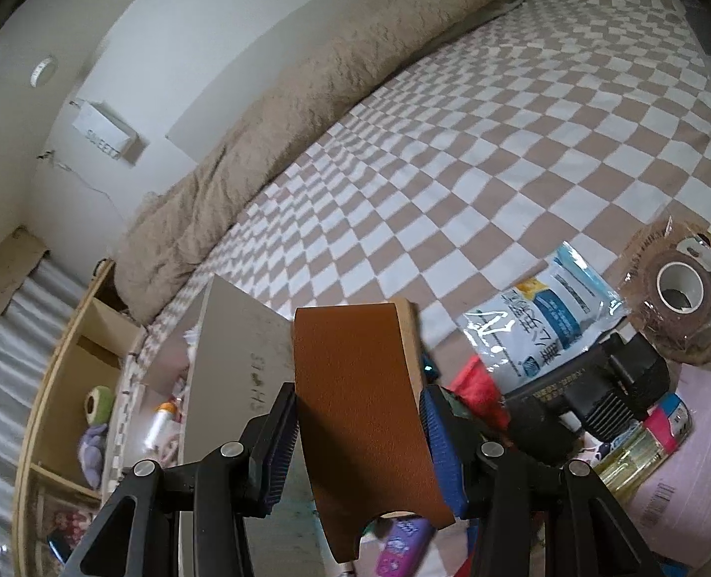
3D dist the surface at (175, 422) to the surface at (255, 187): 69.4 centimeters.
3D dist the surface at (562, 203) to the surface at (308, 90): 74.7 centimeters.
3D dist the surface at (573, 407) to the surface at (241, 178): 93.2 centimeters.
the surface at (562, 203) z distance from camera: 19.8 centimeters.
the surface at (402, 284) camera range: 27.7 centimeters.
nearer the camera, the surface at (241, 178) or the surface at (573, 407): The surface at (573, 407).
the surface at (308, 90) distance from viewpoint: 70.2 centimeters.
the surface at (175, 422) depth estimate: 33.7 centimeters.
